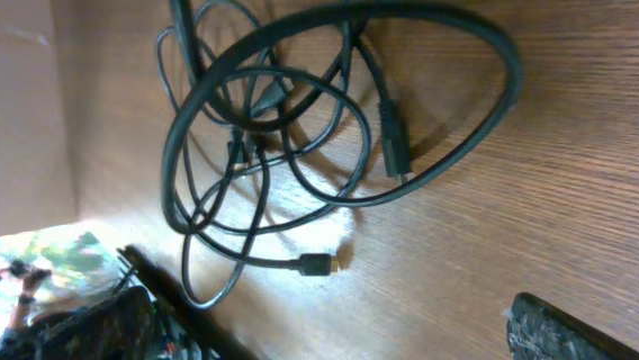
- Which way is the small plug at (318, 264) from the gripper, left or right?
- Left
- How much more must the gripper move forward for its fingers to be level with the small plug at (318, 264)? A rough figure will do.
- Approximately 5in
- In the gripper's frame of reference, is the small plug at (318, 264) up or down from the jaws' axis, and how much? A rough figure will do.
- Down: 4in
